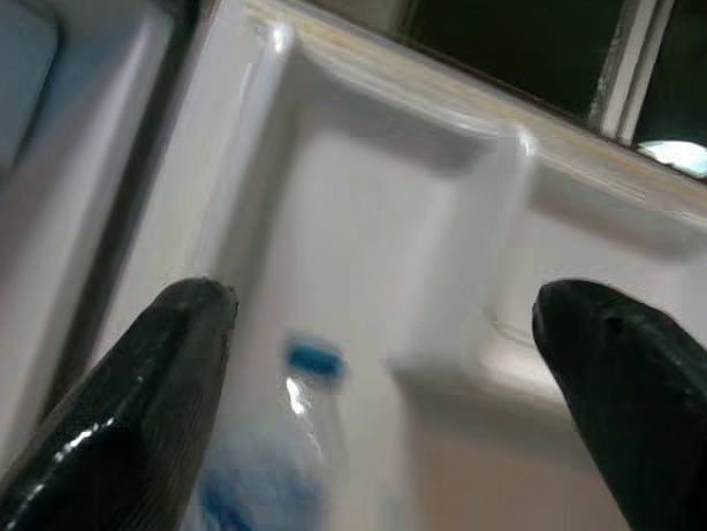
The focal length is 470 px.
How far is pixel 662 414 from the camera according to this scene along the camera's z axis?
0.067 meters

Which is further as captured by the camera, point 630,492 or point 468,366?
point 468,366

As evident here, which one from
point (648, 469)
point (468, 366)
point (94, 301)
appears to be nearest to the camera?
point (648, 469)

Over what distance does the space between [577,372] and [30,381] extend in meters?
0.324

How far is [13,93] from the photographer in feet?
1.062

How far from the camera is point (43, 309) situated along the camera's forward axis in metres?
0.299

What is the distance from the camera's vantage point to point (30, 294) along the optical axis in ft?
1.008

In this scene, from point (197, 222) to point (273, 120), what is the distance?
69 mm

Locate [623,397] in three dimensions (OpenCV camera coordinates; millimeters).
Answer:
(43, 21, 74)

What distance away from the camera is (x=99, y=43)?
0.327 metres

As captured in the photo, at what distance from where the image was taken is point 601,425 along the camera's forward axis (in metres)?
0.081

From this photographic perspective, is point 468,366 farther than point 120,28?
No

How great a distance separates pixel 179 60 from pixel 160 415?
0.965ft

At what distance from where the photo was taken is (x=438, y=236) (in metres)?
0.275

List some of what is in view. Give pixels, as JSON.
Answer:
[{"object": "bottle", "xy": [295, 452]}]

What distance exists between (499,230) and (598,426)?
168 mm

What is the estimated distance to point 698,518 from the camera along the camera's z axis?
0.207 ft

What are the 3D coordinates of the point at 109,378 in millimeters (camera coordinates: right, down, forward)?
(-33, 15, 62)
